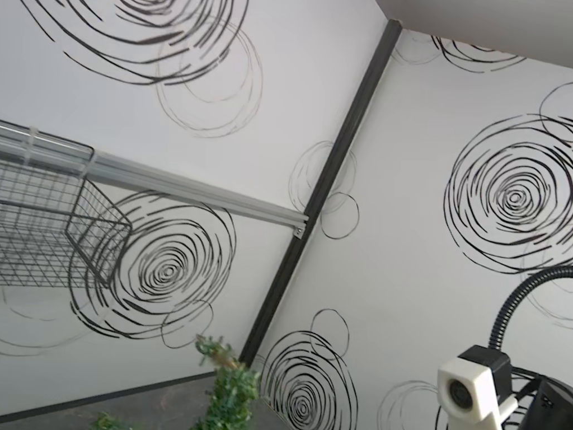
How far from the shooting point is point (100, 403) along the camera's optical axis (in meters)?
0.77

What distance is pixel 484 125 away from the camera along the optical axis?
2.484ft

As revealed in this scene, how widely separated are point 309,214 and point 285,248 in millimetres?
109

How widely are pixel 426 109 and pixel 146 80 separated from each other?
22.95 inches

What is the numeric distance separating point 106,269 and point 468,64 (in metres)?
0.83

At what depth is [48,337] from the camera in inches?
28.47

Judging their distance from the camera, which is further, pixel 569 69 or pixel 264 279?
pixel 264 279

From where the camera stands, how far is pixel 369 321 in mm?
862

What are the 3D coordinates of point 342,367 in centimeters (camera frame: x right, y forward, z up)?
(14.0, 89.0, -34.8)

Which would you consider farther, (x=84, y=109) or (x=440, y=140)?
(x=440, y=140)

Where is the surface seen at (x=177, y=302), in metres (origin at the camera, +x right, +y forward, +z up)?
(-0.222, 0.868, -0.180)

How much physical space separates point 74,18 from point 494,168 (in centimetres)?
73.8

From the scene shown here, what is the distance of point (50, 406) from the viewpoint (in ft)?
2.48

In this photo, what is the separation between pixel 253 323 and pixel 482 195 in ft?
2.21

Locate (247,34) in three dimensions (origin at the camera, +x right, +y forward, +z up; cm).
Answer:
(-6.0, 71.7, 30.1)

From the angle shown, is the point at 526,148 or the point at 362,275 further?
the point at 362,275

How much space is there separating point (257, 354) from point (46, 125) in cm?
71.9

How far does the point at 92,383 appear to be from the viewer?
80.5cm

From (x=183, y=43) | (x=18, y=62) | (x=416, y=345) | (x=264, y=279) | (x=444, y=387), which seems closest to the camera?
(x=444, y=387)

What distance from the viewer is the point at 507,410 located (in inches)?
8.73

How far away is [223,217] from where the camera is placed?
859 mm

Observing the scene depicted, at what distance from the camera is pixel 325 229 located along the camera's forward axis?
991 mm

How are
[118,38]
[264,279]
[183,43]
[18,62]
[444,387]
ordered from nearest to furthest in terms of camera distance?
1. [444,387]
2. [18,62]
3. [118,38]
4. [183,43]
5. [264,279]
